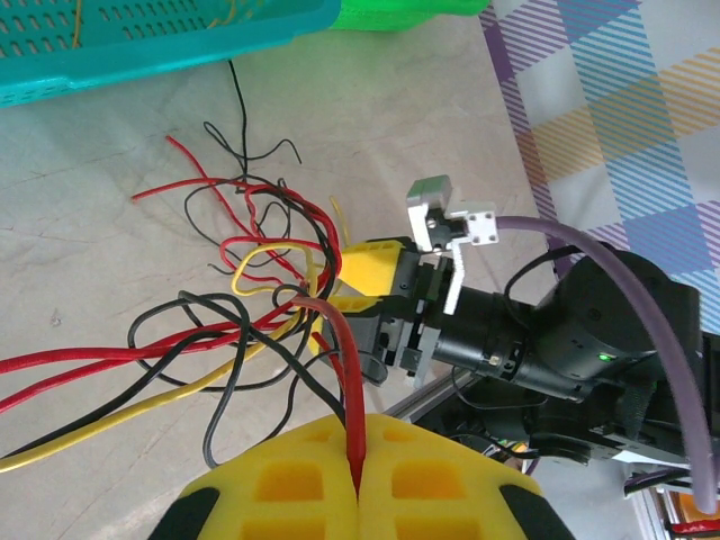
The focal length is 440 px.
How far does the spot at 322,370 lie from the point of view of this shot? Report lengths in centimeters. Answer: 38 centimeters.
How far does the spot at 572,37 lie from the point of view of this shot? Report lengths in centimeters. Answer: 61 centimeters.
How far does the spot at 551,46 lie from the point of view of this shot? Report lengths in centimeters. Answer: 64 centimeters.
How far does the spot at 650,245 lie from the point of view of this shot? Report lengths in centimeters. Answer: 61 centimeters.
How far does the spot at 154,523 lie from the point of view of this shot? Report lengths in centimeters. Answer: 28 centimeters.
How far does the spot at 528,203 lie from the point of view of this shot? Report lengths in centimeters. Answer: 62 centimeters.
